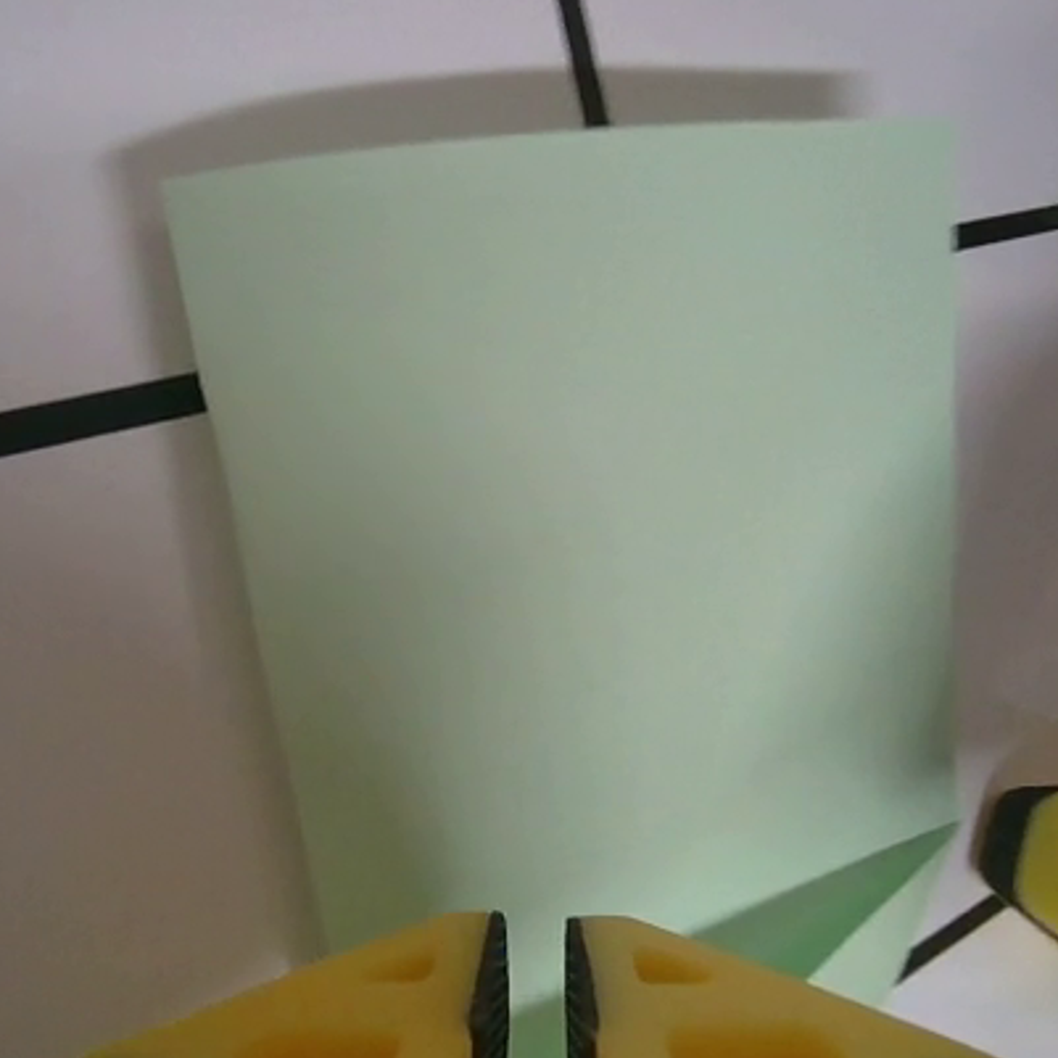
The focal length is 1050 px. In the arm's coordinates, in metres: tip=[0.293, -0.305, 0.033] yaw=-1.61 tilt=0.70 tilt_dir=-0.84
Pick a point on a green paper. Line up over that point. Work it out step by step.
Green paper: pixel (584, 404)
Spot straight below the gripper: (428, 896)
Gap right in the image ~ 0.018 m
Gap up in the image ~ 0.055 m
Image right, in the arm's axes = (cos(yaw), sin(yaw)) = (cos(-1.61), sin(-1.61)) = (-0.039, -0.999)
Image up, in the arm's axes = (-sin(yaw), cos(yaw)) = (0.999, -0.039)
Move = gap right * image right + gap up * image up = 0.018 * (-0.039, -0.999) + 0.055 * (0.999, -0.039) = (0.054, -0.020) m
Goal = tip + move = (0.293, -0.305) + (0.054, -0.020) = (0.347, -0.325) m
Distance to move = sqrt(0.054**2 + (-0.020)**2) = 0.058 m
Lined up already (within 0.02 m)? 0.058 >= 0.02, so no
